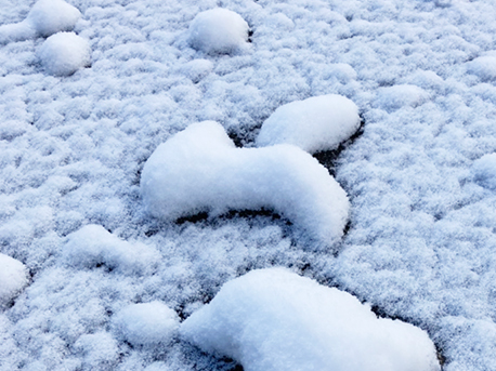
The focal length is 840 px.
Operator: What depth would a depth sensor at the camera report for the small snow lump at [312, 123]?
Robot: Somewhere near 22.6 inches.
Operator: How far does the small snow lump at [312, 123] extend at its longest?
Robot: 2.8 inches.
